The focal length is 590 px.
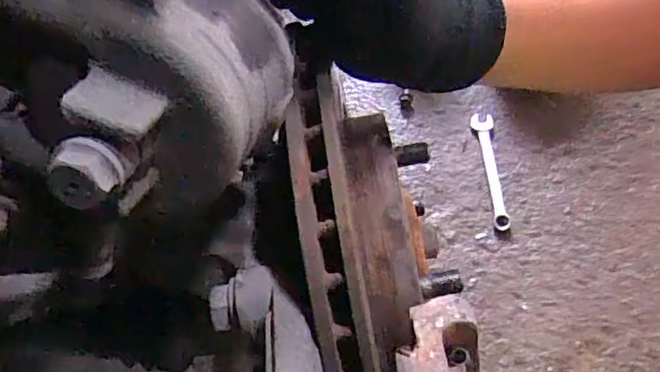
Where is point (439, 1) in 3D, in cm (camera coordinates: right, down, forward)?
(4.8, -8.1, 25.4)

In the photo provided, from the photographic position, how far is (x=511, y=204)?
2.130 feet

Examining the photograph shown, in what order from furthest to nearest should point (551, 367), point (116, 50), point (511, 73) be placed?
point (551, 367), point (511, 73), point (116, 50)

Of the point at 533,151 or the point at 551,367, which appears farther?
the point at 533,151

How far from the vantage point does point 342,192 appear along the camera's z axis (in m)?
0.206

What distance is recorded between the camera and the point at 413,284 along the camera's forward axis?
249 mm

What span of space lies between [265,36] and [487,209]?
508 millimetres

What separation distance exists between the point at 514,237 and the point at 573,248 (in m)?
0.063

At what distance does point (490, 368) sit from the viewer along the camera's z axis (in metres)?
0.575

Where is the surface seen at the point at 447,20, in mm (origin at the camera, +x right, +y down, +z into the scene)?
(53, -74, 259)

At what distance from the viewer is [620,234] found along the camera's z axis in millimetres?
620

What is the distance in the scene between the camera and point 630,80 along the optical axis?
32.4 centimetres

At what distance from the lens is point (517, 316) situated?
1.949ft

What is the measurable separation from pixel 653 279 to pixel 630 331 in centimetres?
6.6

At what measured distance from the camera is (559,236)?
0.629 metres

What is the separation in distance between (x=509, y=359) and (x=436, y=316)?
41.3cm

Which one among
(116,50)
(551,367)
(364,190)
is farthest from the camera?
(551,367)

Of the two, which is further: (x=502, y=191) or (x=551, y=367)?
(x=502, y=191)

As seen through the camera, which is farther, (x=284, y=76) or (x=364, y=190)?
(x=364, y=190)

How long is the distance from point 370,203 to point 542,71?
0.136 metres

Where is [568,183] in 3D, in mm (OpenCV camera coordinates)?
(271, -3, 650)

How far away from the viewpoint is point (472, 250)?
24.85 inches

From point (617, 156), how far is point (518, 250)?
16.5 cm
